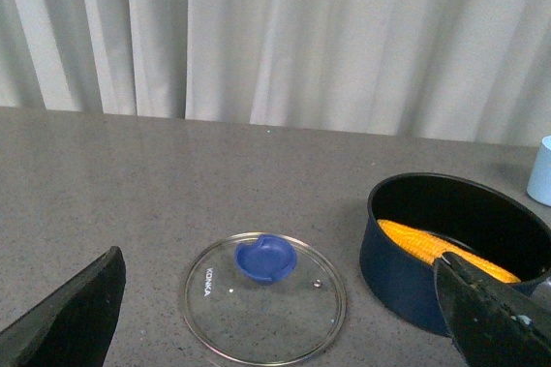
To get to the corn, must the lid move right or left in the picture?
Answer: right
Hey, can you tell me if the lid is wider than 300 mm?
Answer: no
